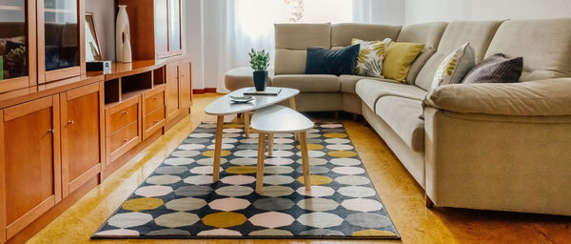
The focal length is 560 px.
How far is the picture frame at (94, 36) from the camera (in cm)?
407.4
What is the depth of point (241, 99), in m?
3.29
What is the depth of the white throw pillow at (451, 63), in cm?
329.3
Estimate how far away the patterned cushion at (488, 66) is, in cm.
269.9
